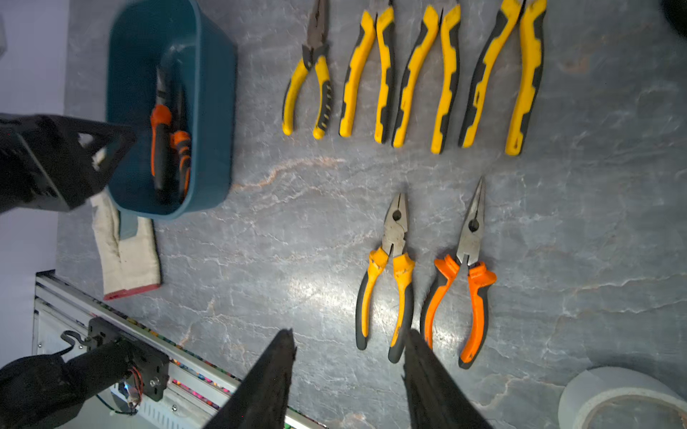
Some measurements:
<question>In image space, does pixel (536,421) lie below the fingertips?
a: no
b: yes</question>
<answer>b</answer>
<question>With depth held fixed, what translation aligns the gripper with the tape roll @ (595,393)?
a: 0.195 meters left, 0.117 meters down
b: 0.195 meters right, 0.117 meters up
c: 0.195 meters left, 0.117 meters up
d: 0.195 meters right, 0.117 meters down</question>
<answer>d</answer>
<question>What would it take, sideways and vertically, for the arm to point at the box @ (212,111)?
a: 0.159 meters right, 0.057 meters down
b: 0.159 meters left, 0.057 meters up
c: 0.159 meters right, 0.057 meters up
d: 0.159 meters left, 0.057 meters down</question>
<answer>b</answer>
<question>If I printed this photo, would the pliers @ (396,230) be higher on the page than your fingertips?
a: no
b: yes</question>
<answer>b</answer>
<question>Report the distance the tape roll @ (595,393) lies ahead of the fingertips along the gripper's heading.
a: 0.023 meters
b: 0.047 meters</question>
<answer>b</answer>
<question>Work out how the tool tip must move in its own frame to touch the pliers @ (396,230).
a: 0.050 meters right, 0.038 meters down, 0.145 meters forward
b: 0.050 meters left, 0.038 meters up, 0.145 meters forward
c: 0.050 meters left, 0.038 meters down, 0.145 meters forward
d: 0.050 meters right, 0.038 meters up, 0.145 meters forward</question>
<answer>a</answer>
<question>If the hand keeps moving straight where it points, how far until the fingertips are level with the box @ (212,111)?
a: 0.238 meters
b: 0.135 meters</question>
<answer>a</answer>
